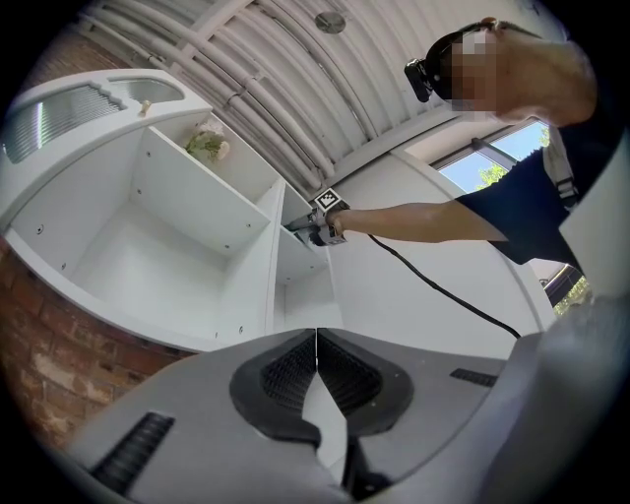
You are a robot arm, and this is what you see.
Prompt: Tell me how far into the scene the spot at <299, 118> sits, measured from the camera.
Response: 119.0 centimeters.

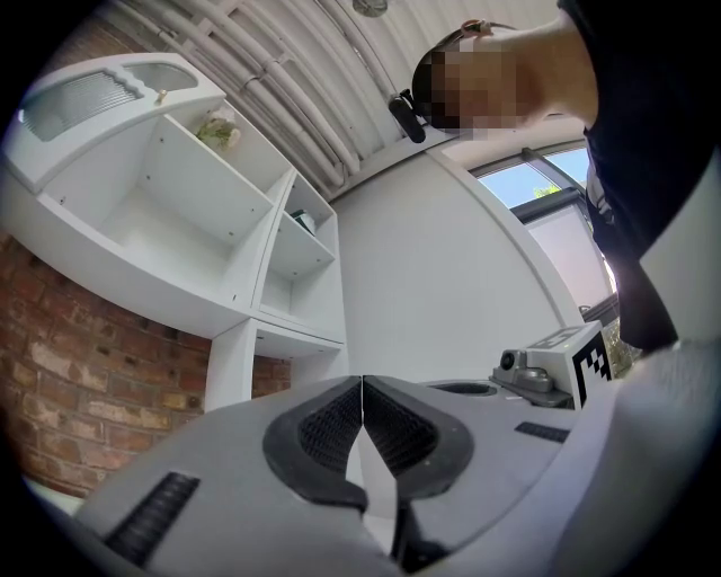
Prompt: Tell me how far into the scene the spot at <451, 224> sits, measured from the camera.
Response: 87.9 centimeters.

